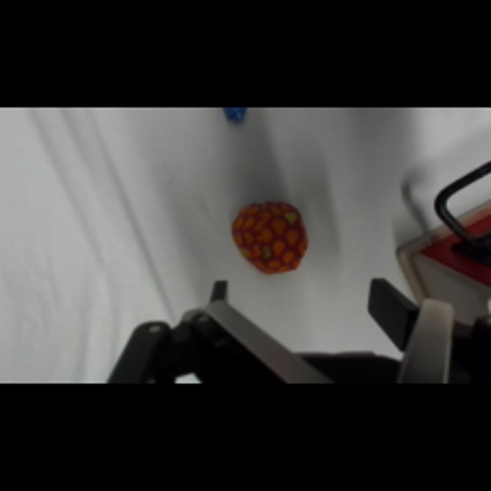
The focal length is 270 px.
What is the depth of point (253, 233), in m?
0.217
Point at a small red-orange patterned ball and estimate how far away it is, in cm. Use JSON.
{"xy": [270, 237], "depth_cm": 21.3}
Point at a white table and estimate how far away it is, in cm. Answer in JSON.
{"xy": [99, 220], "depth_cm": 25.8}
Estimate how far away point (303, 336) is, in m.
0.302
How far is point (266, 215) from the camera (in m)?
0.216
